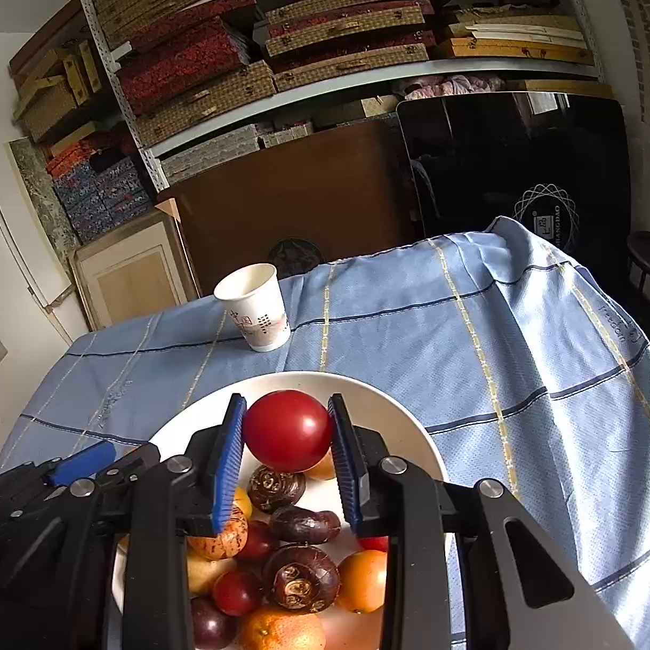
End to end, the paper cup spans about 10.2 cm.
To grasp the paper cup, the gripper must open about 6.1 cm.
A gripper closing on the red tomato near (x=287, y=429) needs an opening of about 3.1 cm.
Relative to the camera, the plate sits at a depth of 23.4 cm.
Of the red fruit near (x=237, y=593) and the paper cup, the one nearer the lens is the red fruit.
